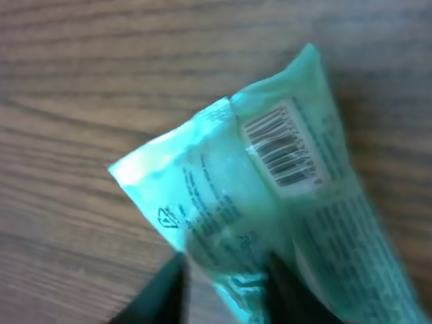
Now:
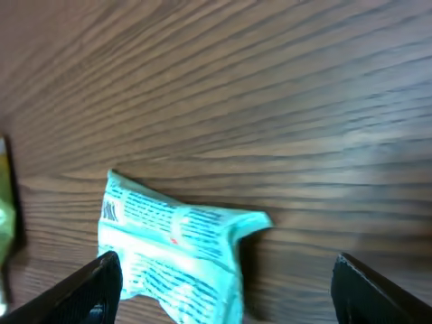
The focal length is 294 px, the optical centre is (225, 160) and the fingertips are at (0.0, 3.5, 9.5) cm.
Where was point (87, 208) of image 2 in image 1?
[66, 167]
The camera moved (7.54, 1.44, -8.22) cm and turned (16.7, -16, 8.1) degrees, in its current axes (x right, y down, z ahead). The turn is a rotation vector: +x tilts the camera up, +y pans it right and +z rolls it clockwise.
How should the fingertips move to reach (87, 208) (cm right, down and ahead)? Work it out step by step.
Match in image 1: (66, 167)
Lens distortion: small
Without the rotation = (66, 167) rotated by (-16.7, 16, -8.1) degrees = (163, 267)
Parallax in x = 163 − 87 = 76 px
Pixels from centre = 163 − 225 = -62 px
Depth = (focal length × move right − pixels from centre × move ahead) ÷ parallax = (294 × 7.54 − (-62) × (-8.22)) ÷ 76 = (2216.76 − 509.64) ÷ 76 = 1707.12 ÷ 76 = 22.5 cm
Right of the camera = (x − centre x) × depth ÷ focal length = (87 − 225) × 22.5 ÷ 294 = -10.6 cm
Down from the camera = (y − centre y) × depth ÷ focal length = (208 − 160) × 22.5 ÷ 294 = 3.7 cm
Offset = (right, down, depth) − fingertips = (-10.6, 3.7, 22.5) − (0.0, 3.5, 9.5) = (-10.6, 0.2, 13.0) cm
Is that point where the fingertips would close? no
